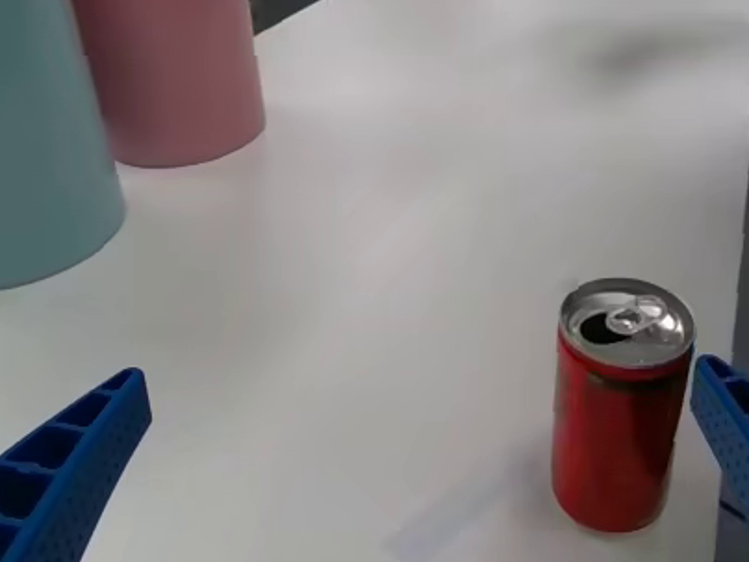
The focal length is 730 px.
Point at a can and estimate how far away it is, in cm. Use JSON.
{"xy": [623, 366], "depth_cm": 26.6}
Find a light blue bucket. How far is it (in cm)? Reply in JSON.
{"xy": [50, 184], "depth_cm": 49.0}
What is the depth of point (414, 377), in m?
0.408
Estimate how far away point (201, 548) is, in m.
0.321
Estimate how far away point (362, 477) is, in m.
0.351
